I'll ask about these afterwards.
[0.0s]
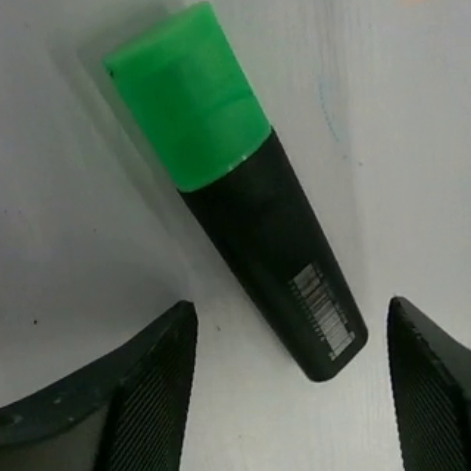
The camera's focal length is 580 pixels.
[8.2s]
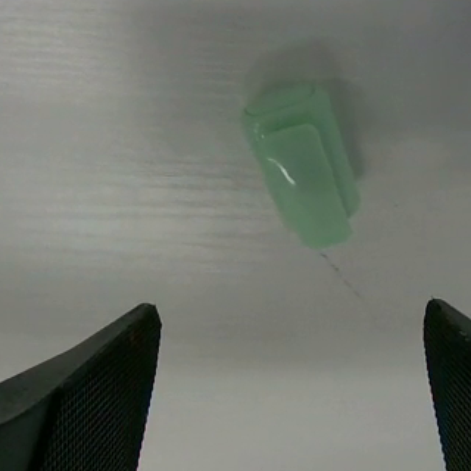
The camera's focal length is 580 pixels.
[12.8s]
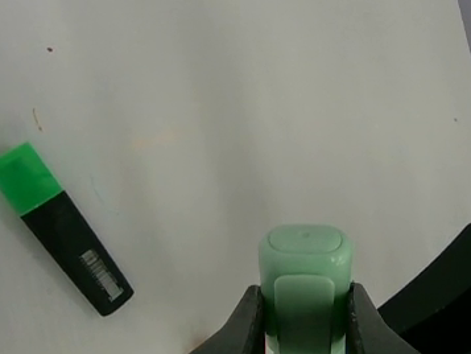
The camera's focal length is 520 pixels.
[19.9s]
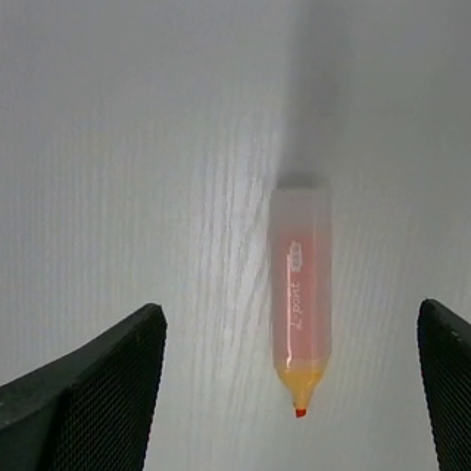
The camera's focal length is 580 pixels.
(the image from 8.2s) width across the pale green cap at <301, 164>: 0.023 m.
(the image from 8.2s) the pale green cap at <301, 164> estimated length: 0.047 m.
